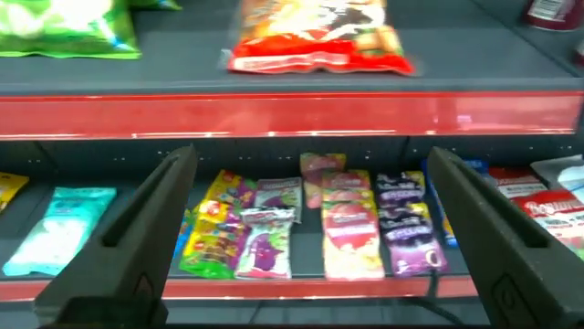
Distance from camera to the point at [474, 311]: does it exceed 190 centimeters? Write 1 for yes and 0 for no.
0
